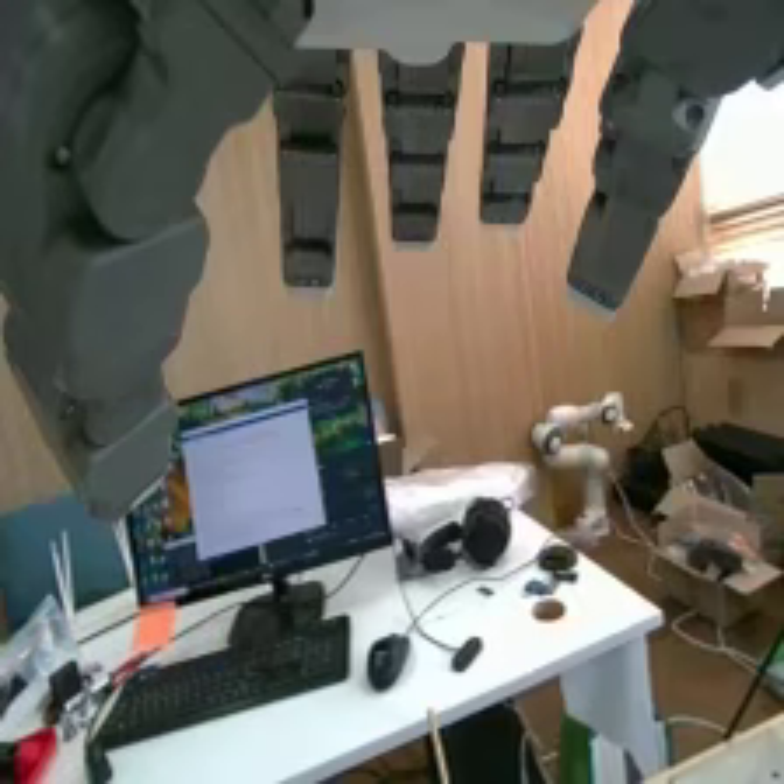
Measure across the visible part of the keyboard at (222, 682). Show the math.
Physical span ≈ 43.8 cm
Edge pixels: (109, 715), (348, 646)
Span in pixels = √((348 − 109)² + (715 − 646)²) = 249 px
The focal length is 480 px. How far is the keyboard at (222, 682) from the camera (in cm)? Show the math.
Depth = focal length × physical span / span in pixels = 480 × 43.8 / 249 = 84.4 cm
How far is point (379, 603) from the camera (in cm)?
101.2
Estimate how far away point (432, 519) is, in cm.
113.0
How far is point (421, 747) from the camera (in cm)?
164.7
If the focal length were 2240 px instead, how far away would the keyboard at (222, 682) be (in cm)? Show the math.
Depth = focal length × physical span / span in pixels = 2240 × 43.8 / 249 = 394.0 cm
